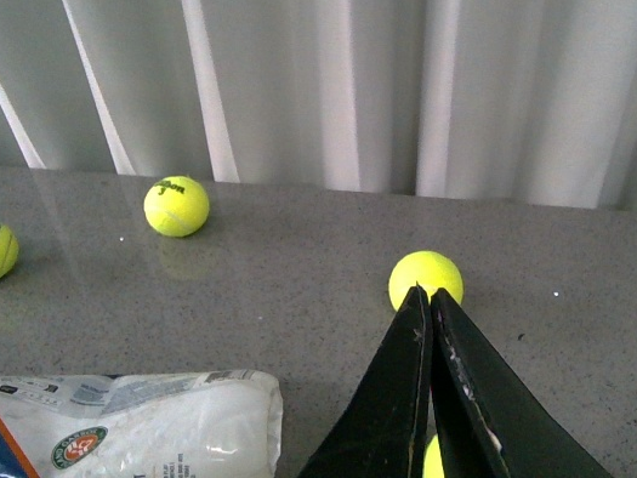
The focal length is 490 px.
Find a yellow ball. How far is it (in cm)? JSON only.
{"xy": [426, 272], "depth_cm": 41.8}
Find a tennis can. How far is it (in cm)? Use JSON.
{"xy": [160, 417], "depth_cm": 29.8}
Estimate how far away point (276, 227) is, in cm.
58.0
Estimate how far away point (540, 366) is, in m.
0.410
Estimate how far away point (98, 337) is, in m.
0.434
